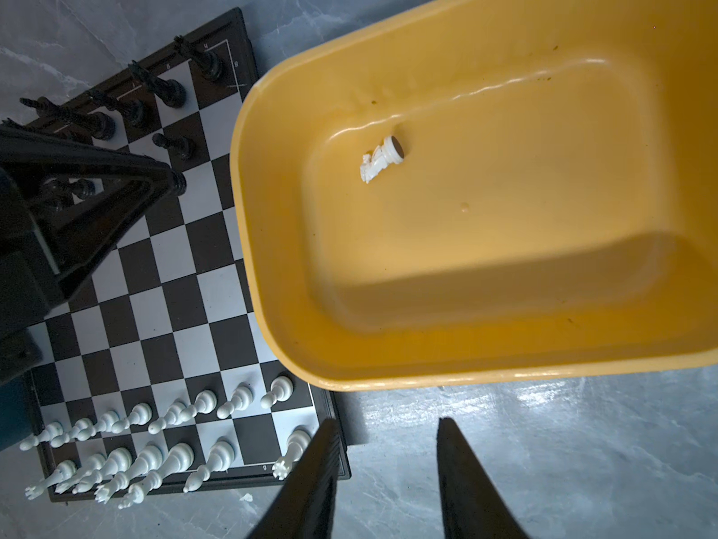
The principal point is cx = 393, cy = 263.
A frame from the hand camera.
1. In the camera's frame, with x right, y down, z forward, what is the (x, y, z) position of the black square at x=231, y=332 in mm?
-117, 50, 228
